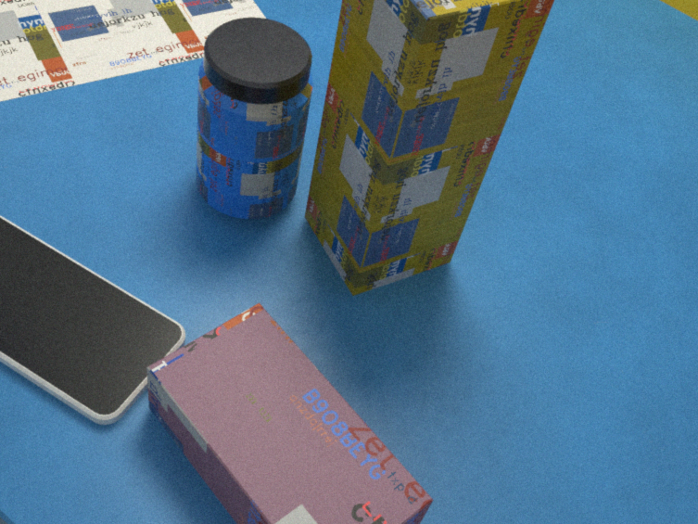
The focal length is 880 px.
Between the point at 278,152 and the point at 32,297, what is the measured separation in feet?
0.511

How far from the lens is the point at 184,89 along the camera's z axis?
0.606 m

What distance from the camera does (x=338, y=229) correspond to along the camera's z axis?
50.9cm

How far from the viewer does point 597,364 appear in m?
0.516

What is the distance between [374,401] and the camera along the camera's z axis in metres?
0.478

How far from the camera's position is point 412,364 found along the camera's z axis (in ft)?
1.629

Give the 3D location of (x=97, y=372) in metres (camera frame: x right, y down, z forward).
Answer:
(-0.130, 0.057, 0.454)

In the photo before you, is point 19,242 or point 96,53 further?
point 96,53

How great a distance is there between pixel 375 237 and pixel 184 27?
0.267m

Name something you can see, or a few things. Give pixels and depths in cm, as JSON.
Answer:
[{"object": "jar", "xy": [252, 116], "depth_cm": 47.0}, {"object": "box", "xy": [281, 440], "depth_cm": 40.9}, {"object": "phone", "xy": [67, 324], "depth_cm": 46.9}]

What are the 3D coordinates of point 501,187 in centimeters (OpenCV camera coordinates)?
(10.3, -5.0, 59.4)

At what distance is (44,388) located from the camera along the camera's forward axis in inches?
17.66

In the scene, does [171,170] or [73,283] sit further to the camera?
[171,170]

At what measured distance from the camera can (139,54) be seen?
2.035 ft

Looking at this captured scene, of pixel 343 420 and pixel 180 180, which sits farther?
pixel 180 180

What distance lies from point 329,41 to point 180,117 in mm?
141

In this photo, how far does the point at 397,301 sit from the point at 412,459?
101 millimetres

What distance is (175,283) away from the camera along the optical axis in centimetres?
50.6
